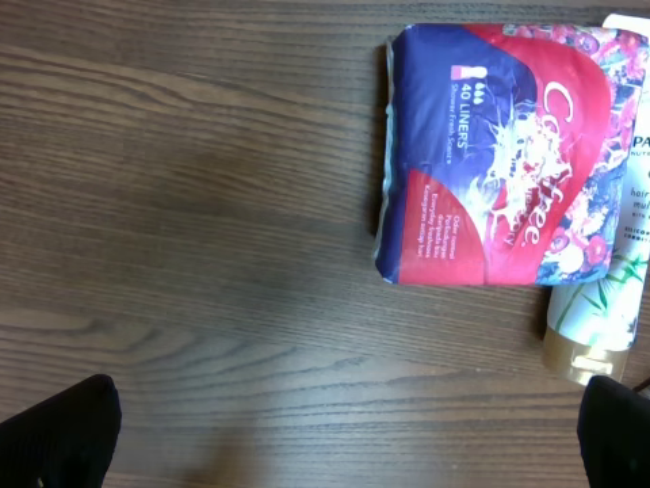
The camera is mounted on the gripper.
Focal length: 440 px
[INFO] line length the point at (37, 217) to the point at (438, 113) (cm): 24.9
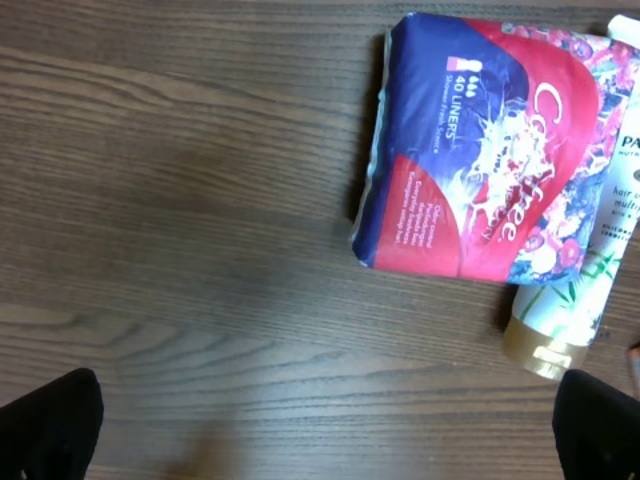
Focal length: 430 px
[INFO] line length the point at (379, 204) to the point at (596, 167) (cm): 11.2
